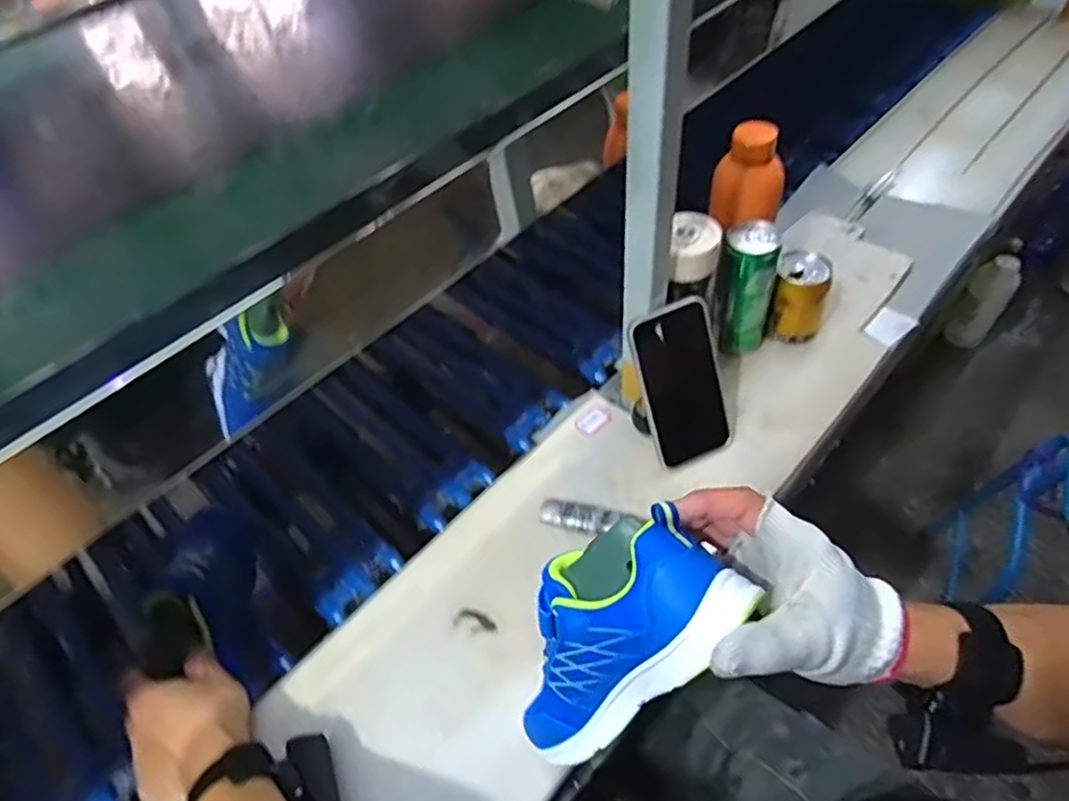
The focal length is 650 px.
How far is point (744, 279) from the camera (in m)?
0.673
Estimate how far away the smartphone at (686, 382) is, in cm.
63.2
